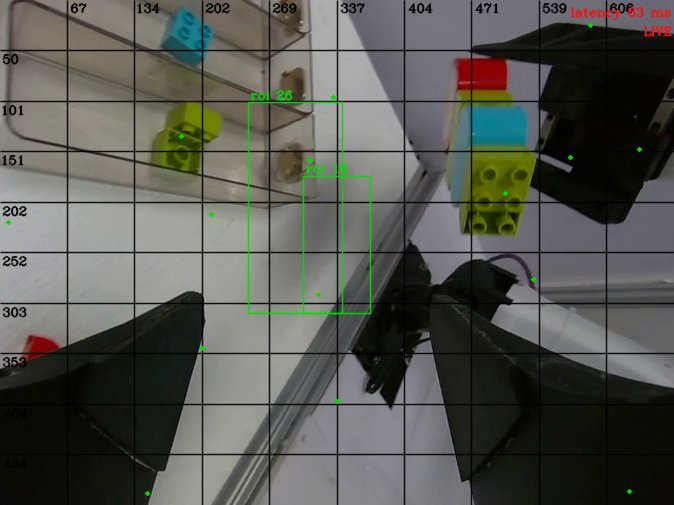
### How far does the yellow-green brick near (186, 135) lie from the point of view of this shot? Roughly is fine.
32 cm from the camera.

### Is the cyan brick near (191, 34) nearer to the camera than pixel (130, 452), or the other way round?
Looks like pixel (130, 452).

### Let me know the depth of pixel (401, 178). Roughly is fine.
62 cm from the camera.

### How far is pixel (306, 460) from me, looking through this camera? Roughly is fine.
The depth is 42 cm.

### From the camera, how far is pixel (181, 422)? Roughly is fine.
Close to 33 cm.

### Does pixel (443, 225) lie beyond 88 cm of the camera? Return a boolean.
False

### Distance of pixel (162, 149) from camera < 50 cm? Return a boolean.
True

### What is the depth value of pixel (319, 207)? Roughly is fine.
Maybe 47 cm.

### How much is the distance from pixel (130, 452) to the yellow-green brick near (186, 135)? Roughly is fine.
Looks like 28 cm.

